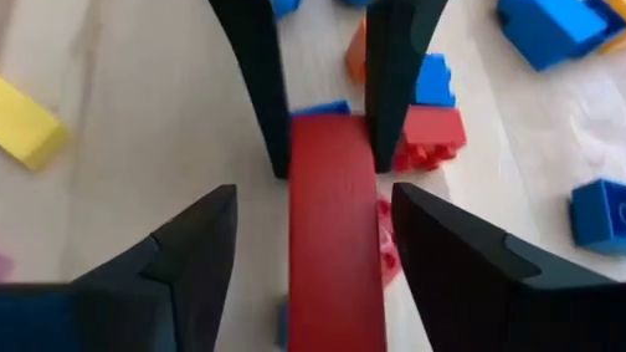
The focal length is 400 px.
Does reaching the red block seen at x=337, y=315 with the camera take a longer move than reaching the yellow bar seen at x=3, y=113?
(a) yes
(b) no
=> (b)
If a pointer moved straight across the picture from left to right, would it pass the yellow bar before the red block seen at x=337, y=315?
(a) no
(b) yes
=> (b)
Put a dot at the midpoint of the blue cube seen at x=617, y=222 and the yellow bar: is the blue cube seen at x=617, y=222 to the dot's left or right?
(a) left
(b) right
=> (b)
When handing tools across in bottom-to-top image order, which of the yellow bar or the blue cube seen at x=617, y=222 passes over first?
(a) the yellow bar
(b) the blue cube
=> (b)
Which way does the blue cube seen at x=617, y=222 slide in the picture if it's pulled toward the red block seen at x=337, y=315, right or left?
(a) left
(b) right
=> (a)
